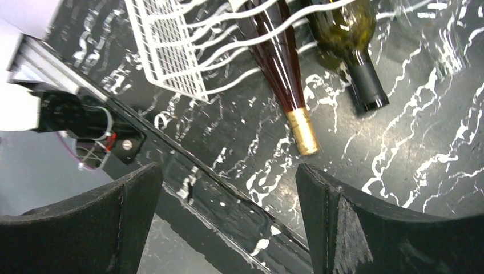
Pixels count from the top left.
(1) If you rotated this photo by 180 degrees, would the gold cap located at (298,116) be the lower of the two, compared with the dark wine bottle located at (342,25)?
Solution: no
(2) From the camera's view, is it false that the dark wine bottle located at (342,25) is to the left of the gripper?
Solution: yes
